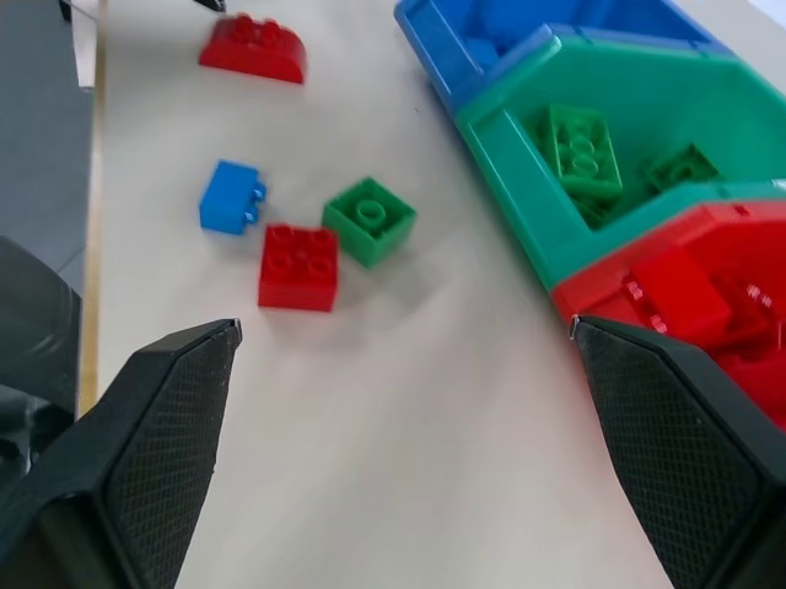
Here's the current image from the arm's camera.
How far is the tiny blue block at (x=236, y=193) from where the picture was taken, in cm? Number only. 21.4
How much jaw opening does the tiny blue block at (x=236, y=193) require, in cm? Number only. 2.3
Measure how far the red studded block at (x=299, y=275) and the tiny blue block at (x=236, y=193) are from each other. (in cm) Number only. 5.3
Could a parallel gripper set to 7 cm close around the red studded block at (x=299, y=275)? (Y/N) Y.
